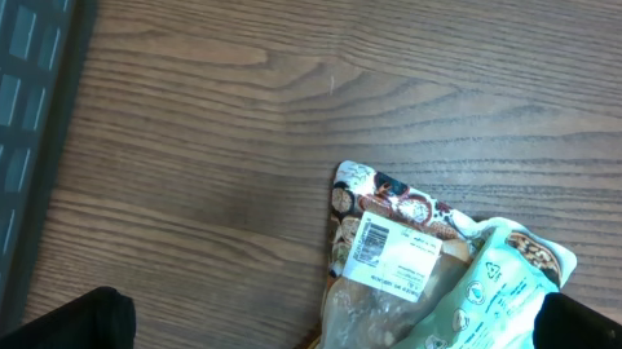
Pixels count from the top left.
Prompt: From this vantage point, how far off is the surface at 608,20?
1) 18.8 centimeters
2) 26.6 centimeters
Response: 2

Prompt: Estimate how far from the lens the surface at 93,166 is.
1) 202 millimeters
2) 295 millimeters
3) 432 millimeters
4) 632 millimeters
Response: 2

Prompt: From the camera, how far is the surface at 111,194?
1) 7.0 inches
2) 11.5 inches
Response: 2

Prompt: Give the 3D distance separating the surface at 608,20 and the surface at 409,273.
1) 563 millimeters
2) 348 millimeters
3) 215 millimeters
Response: 3

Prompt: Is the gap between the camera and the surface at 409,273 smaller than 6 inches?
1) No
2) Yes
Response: 1

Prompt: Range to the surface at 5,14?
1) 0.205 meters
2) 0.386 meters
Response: 1

